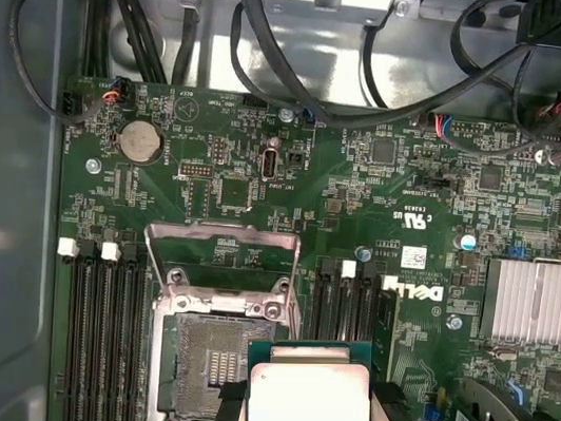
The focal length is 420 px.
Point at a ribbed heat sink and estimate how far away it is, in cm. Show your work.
Pixel: (534, 301)
Edges: (528, 343), (533, 261)
Span in the image = √((533 − 528)² + (343 − 261)²) = 82 px
Real span ≈ 4.3 cm
Distance from the camera = focal length × real span ÷ span in the image = 420 × 4.3 ÷ 82 = 22.0 cm
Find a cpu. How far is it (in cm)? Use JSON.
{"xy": [307, 417], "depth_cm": 14.4}
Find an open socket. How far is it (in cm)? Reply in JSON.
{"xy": [210, 364], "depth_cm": 22.0}
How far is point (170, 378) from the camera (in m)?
0.222
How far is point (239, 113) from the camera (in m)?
0.214
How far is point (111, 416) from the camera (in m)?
0.222
